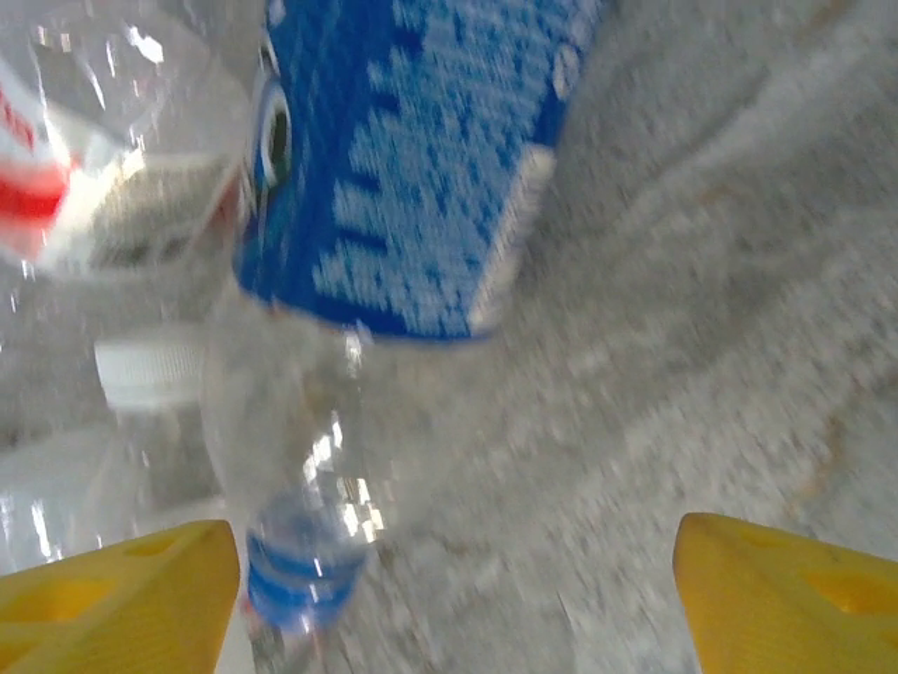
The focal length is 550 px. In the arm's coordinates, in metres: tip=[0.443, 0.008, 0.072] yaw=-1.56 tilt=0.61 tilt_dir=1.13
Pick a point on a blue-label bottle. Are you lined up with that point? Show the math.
Blue-label bottle: at (407, 155)
Spot straight below the gripper: (566, 444)
Gap right in the picture ≈ -0.004 m
Gap up in the picture ≈ 0.063 m
Picture right, in the arm's axes = (cos(yaw), sin(yaw)) = (cos(-1.56), sin(-1.56)) = (0.011, -1.000)
Picture up, in the arm's axes = (-sin(yaw), cos(yaw)) = (1.000, 0.011)
Move = gap right * picture right + gap up * picture up = -0.004 * (0.011, -1.000) + 0.063 * (1.000, 0.011) = (0.063, 0.005) m
New position = tip + move = (0.443, 0.008) + (0.063, 0.005) = (0.506, 0.013) m
Length of the move = sqrt(0.063^2 + 0.005^2) = 0.063 m
Lined up (within 0.02 m)? 0.063 >= 0.02, so no
